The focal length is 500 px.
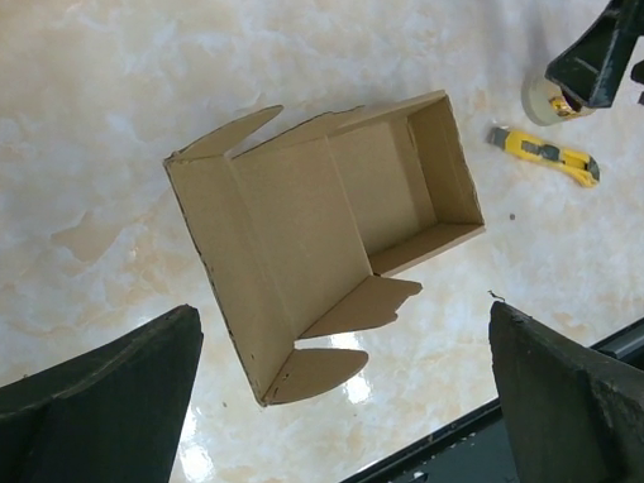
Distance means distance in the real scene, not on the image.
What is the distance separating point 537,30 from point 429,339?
322 millimetres

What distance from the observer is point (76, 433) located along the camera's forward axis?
0.082 m

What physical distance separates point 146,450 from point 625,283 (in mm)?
569

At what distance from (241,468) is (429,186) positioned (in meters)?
0.273

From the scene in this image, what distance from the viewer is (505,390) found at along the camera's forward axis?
130 millimetres

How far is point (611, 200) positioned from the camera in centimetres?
52.5

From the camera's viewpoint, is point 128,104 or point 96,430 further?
point 128,104

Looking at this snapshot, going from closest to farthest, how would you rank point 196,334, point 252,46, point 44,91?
point 196,334 → point 44,91 → point 252,46

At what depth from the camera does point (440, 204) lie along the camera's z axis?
16.49 inches

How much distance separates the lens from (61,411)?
0.256 feet

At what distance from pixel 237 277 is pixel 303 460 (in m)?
0.233

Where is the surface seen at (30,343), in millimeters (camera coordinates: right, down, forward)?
(-185, 65, 316)

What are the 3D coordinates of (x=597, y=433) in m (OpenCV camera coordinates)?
(0.047, 0.033, 0.082)

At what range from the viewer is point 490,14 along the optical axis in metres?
0.460

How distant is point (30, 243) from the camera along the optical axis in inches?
12.46

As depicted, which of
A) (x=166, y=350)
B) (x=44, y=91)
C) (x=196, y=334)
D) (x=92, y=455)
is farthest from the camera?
(x=44, y=91)

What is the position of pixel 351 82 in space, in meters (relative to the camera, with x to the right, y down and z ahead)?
(0.024, -0.129, 0.404)

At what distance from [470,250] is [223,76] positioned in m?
0.260

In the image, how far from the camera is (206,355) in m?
0.359

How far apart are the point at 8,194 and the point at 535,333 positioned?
0.319 metres

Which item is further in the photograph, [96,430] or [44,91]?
[44,91]

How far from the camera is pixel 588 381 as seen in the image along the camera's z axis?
0.086 m

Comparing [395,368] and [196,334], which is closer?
[196,334]
